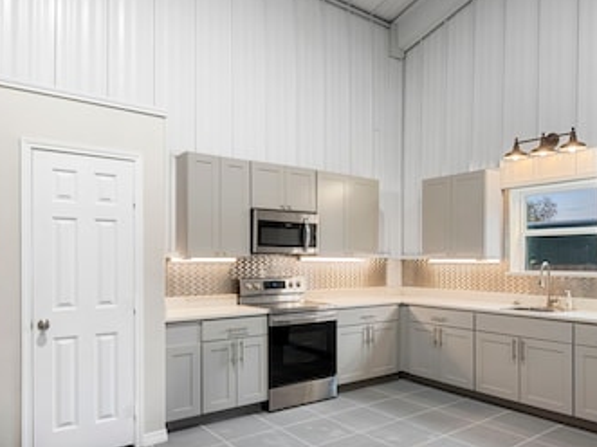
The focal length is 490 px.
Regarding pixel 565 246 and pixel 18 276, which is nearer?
pixel 18 276

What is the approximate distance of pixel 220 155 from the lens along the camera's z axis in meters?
5.08

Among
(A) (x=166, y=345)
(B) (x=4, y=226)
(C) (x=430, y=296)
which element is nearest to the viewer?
(B) (x=4, y=226)

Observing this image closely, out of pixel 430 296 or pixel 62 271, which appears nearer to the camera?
pixel 62 271

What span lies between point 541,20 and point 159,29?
3.85 meters

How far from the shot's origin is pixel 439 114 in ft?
20.1

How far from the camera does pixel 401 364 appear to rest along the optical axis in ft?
18.2

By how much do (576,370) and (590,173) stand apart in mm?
1933

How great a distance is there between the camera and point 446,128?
600 cm

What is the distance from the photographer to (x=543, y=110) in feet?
16.1

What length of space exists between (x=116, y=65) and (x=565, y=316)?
4.58 metres

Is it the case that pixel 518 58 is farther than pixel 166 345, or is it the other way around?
pixel 518 58

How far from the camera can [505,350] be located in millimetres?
4387

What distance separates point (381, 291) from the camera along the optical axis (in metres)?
6.34

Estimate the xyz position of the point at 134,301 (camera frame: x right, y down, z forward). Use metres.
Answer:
(-1.23, 0.61, 3.75)

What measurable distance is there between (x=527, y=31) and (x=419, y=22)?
1537 mm

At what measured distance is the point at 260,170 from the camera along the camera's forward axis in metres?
5.02

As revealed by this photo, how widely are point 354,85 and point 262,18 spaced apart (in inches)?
55.3

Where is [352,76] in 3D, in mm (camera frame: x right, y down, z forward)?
(715, -1844, 6296)

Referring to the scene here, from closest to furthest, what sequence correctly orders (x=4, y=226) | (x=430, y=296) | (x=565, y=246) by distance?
(x=4, y=226) → (x=565, y=246) → (x=430, y=296)

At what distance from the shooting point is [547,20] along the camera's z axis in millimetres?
4970

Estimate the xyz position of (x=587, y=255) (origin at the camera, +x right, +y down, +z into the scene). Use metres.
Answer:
(2.87, 0.32, 4.64)

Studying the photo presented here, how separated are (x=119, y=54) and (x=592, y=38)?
4411 mm
